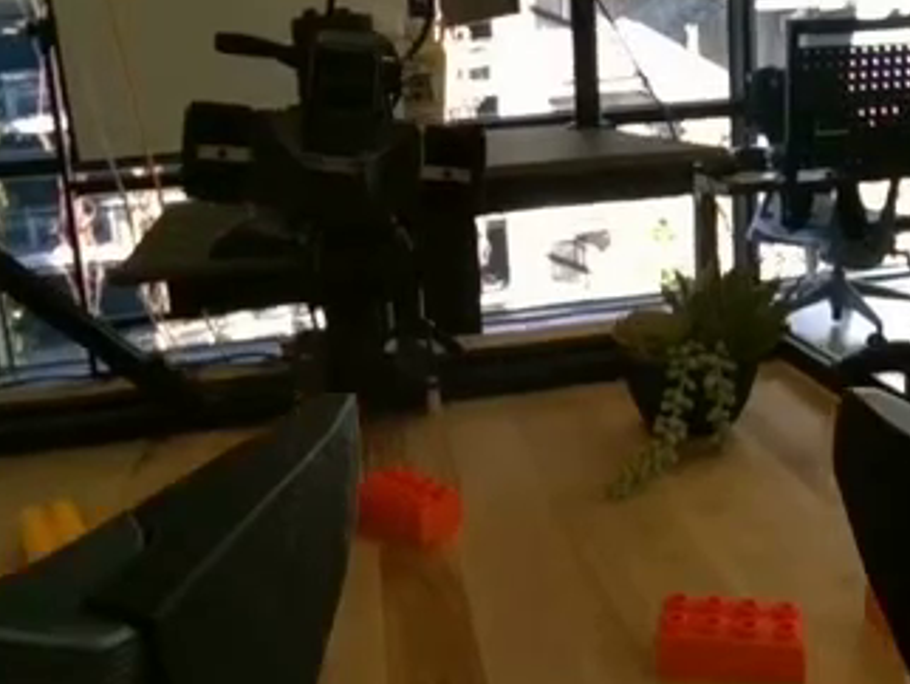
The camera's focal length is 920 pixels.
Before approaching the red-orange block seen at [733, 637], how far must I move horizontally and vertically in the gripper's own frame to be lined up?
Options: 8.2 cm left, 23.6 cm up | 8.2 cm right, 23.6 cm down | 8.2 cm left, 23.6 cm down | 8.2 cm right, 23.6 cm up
8.2 cm right, 23.6 cm down

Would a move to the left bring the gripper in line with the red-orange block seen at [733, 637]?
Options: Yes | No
No

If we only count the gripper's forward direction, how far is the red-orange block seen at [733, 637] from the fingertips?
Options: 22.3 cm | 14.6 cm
22.3 cm

